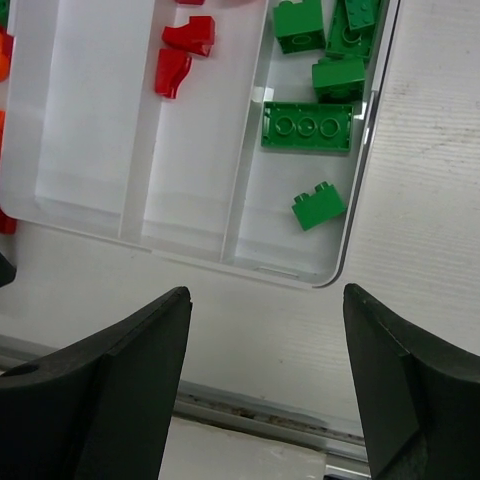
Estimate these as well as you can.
Would turning the camera to the left make the green lego near (314, 209) drift toward the edge of the frame? Yes
Which way should the gripper move sideways to bump into the small green square brick near (361, 17), right or left, from the camera's view? Right
